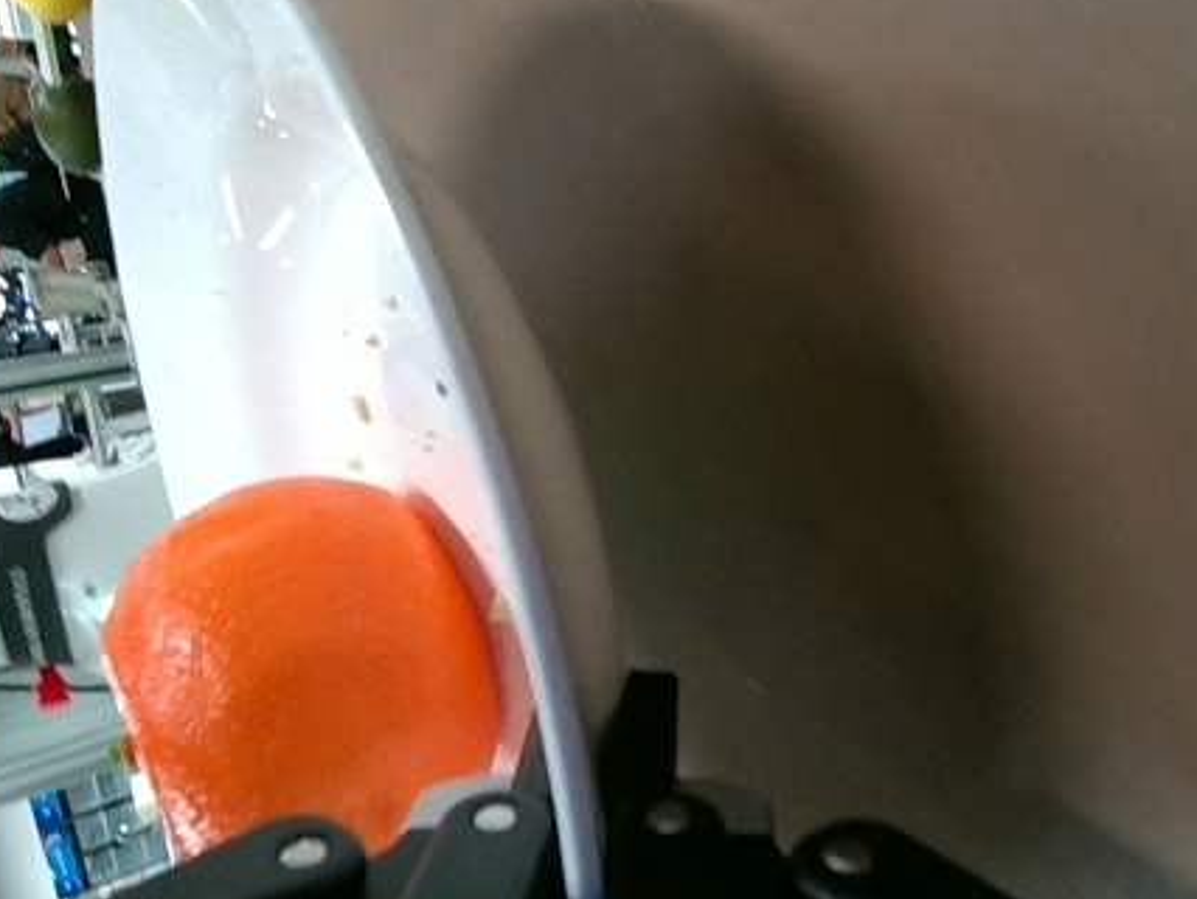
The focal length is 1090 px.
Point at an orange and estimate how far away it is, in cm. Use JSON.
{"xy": [296, 636], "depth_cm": 17.3}
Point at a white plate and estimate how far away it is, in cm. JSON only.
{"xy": [327, 327], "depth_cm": 22.6}
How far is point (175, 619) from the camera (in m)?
0.172
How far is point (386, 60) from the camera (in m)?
0.283
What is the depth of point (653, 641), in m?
0.208
